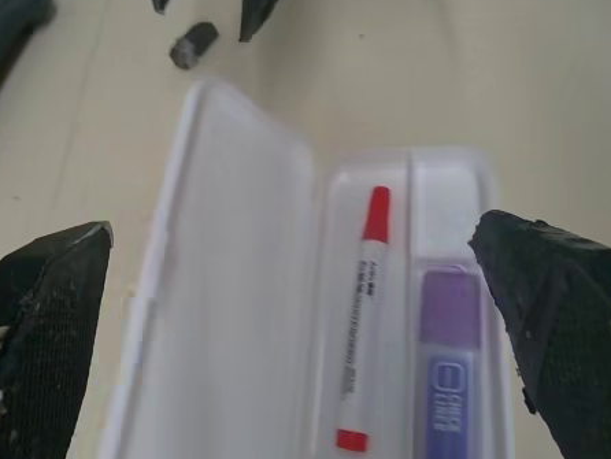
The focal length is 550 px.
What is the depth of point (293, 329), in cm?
27.3
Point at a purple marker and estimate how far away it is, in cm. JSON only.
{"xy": [451, 289], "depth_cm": 26.0}
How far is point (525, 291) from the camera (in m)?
0.08
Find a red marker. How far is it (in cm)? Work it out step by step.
Location: (359, 369)
Edges: (351, 449), (377, 186)
Apparent span = sqrt((377 - 351)^2 + (449 - 186)^2) = 264 px
Actual span: about 13.0 cm
Depth = focal length * actual span / apparent span = 550 * 13.0 / 264 = 27.1 cm
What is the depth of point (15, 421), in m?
0.06
